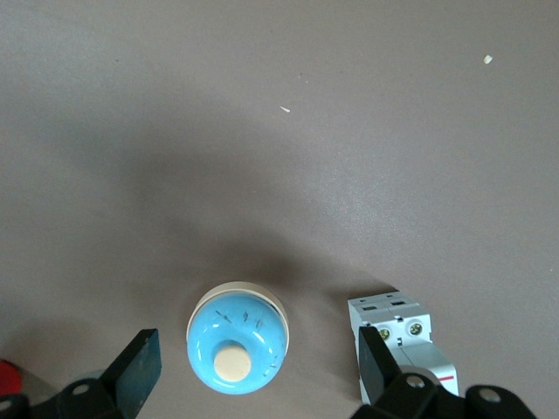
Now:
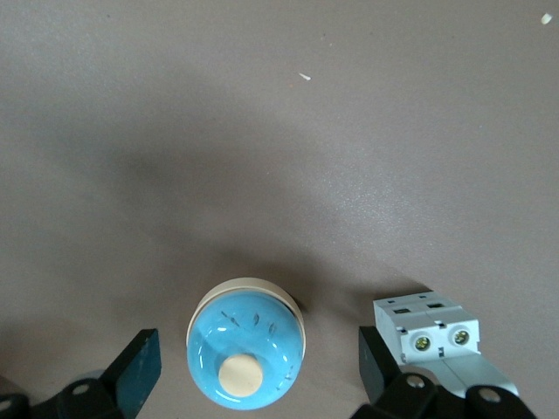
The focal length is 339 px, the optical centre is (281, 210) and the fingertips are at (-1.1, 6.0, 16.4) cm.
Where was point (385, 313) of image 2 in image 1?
[355, 310]
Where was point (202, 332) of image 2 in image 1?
[199, 328]
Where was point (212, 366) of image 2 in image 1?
[209, 357]
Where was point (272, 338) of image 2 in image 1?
[259, 332]
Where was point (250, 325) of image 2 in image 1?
[240, 322]
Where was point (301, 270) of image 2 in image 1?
[285, 273]
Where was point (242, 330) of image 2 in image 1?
[233, 326]
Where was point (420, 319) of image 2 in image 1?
[383, 315]
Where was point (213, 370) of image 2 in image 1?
[209, 360]
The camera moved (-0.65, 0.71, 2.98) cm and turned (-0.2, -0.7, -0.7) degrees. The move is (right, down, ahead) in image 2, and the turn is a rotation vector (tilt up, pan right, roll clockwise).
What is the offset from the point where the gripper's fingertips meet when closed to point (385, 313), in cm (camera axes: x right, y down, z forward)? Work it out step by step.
Match in image 1: (355, 310)
Lens distortion: small
Without the rotation = (355, 310) rotated by (0.2, 0.7, 0.7) degrees = (358, 310)
Shift in x = 358 - 385 = -27 px
Pixels from centre = 358 - 281 = 77 px
Depth = (focal length * move right - pixels from centre * move ahead) / shift = (339 * (-0.65) - 77 * 2.98) / (-27) = (-220.35 - 229.46) / (-27) = -449.81 / (-27) = 16.7 cm
Right of the camera = (x - centre x) * depth / focal length = (385 - 281) * 16.7 / 339 = 5.1 cm
Down from the camera = (y - centre y) * depth / focal length = (313 - 210) * 16.7 / 339 = 5.1 cm
From the fingertips = (right, down, depth) - fingertips = (5.1, 5.1, 16.7) - (-1.1, 6.0, 16.4) = (6.2, -0.9, 0.3) cm
Would closing now pinch that exact spot? no
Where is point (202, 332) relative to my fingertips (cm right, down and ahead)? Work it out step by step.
Match in image 1: (199, 328)
Lens distortion: small
Without the rotation = (199, 328) rotated by (0.2, 0.7, 0.7) degrees = (202, 325)
Shift in y = 325 - 332 = -7 px, too small to triangulate
Depth by eye: about 15.9 cm
Right of the camera = (x - centre x) * depth / focal length = (202 - 281) * 15.9 / 339 = -3.7 cm
Down from the camera = (y - centre y) * depth / focal length = (332 - 210) * 15.9 / 339 = 5.7 cm
From the fingertips = (right, down, depth) - fingertips = (-3.7, 5.7, 15.9) - (-1.1, 6.0, 16.4) = (-2.6, -0.3, -0.5) cm
Would closing now pinch that exact spot? maybe
